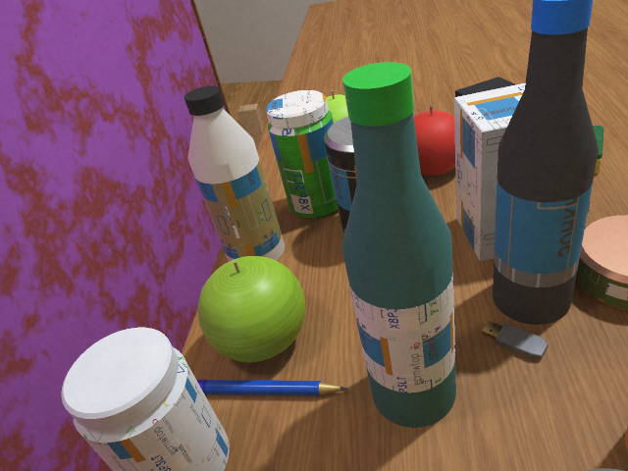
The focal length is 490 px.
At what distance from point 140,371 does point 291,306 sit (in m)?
0.126

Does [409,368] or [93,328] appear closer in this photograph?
[409,368]

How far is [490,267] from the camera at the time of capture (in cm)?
43.1

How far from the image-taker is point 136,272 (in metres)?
0.984

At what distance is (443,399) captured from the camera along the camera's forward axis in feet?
1.040

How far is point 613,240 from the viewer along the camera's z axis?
0.378 meters

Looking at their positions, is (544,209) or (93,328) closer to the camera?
(544,209)

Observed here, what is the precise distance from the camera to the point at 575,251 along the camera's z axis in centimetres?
33.5

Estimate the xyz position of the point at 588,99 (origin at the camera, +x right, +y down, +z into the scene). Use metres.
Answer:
(0.365, -0.181, 0.639)

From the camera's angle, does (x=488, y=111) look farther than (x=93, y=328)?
No

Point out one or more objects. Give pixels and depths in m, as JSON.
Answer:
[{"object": "bottle", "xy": [546, 171], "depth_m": 0.293}, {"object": "pen", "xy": [267, 388], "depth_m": 0.366}]

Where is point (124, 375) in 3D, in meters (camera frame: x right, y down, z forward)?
(-0.102, 0.075, 0.270)

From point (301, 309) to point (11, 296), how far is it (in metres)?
0.495

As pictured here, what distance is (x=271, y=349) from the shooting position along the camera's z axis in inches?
14.44

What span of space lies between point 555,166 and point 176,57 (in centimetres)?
116.2

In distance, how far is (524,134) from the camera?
0.295 m

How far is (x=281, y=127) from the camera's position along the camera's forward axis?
0.478 meters

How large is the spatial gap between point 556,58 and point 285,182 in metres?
0.309
